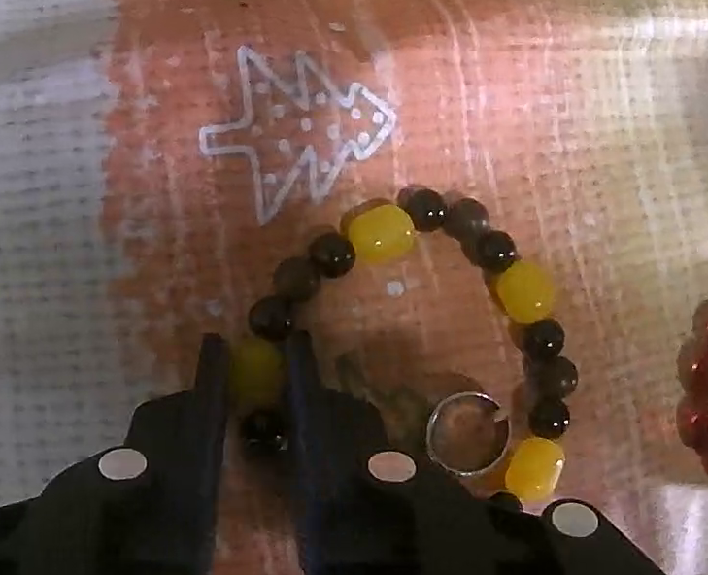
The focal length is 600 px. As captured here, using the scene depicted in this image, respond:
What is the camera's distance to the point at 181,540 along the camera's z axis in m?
0.067

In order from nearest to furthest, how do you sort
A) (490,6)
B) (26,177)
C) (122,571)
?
(122,571) < (26,177) < (490,6)

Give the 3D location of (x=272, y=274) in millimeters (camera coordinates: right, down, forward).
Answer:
(-17, -3, 124)

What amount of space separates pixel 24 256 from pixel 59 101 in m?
0.034

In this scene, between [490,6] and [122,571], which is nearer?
[122,571]

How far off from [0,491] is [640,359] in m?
0.147

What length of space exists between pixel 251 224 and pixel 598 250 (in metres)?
0.083

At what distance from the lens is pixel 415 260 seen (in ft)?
0.427

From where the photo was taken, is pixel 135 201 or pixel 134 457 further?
pixel 135 201

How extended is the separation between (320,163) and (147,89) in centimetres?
4.0

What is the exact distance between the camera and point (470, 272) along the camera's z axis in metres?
0.132

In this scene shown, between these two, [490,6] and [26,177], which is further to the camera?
[490,6]

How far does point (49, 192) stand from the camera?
0.111m

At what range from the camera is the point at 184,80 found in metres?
0.117

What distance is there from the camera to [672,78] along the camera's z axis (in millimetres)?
144

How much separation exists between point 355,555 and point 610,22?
0.457 feet

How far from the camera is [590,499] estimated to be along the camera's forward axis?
0.417ft

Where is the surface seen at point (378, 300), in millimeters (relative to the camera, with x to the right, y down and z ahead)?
(5, 3, 128)

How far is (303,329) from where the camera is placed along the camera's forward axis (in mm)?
124

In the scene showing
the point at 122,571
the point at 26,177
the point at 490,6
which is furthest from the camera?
the point at 490,6

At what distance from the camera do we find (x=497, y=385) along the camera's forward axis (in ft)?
0.424

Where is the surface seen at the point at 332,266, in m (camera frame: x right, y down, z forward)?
(-0.004, -0.004, 0.125)

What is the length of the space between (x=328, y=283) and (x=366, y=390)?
2.4 cm
